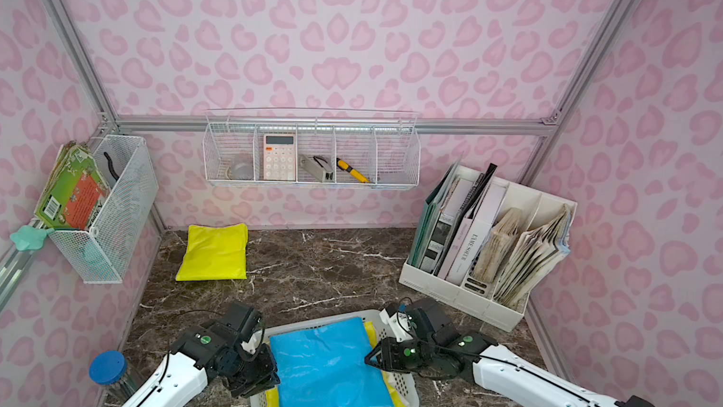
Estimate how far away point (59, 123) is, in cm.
79.5
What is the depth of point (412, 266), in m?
1.012
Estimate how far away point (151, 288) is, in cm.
108.6
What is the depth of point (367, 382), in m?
0.769
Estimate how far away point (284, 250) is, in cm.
117.2
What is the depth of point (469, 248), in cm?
94.3
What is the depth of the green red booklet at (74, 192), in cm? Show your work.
Physical size: about 17.5 cm
Endpoints: (57, 229), (92, 155)
Size in pixels = sqrt((92 - 57)^2 + (229 - 155)^2) = 82 px
Focal length: about 360 px
Depth = focal length * physical size / size in pixels = 360 * 17.5 / 82 = 76.8 cm
